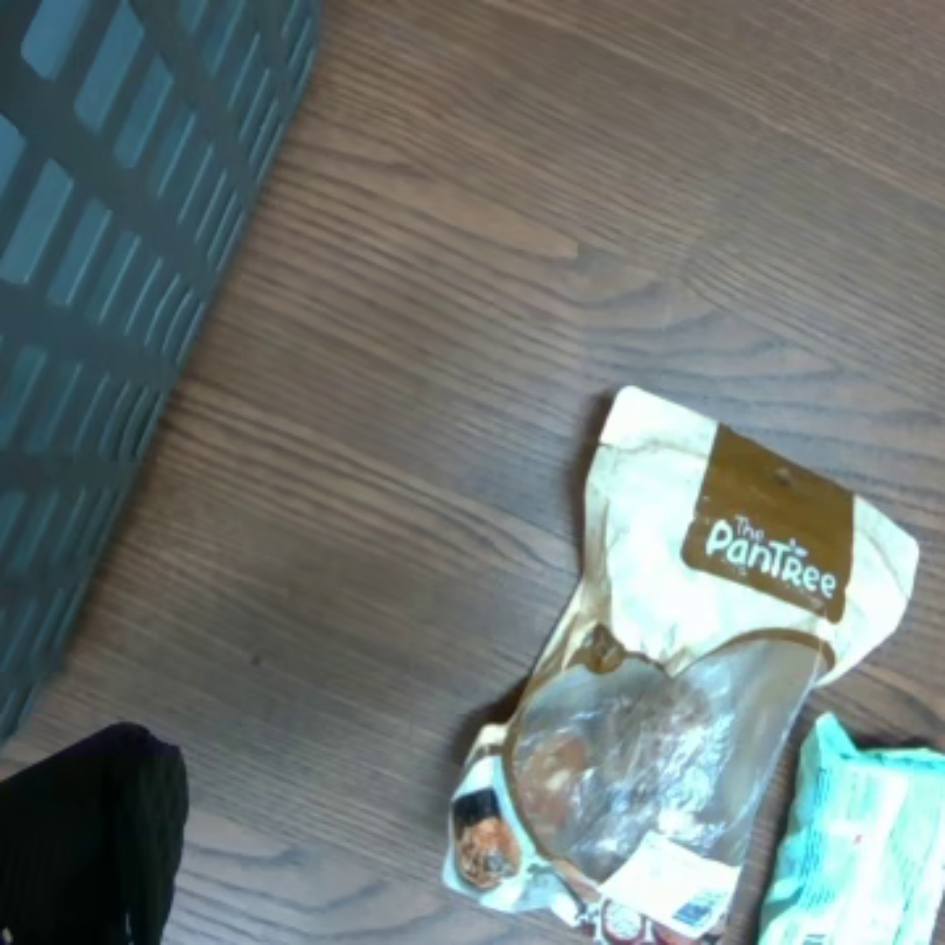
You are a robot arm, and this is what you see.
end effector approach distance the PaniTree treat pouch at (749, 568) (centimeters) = 21.1
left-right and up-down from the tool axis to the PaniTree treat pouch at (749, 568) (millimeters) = 65 to the right; 106 down
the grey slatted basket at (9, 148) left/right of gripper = left
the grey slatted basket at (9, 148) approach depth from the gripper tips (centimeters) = 10.4
